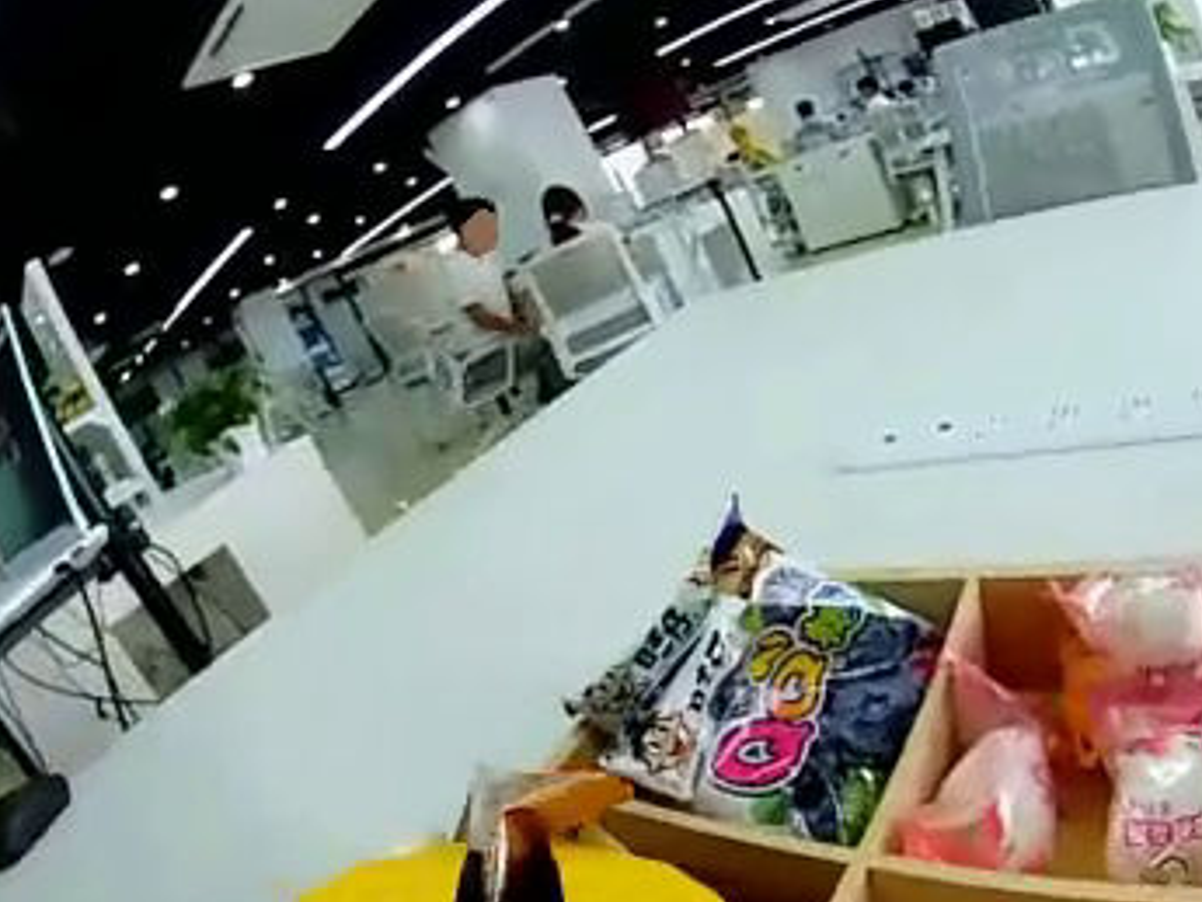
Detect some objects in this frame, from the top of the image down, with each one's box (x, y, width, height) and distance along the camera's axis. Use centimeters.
1. white office chair: [864, 98, 77, 62], 414.3 cm
2. white office chair: [519, 230, 146, 150], 303.8 cm
3. green potted plant: [167, 362, 101, 101], 200.2 cm

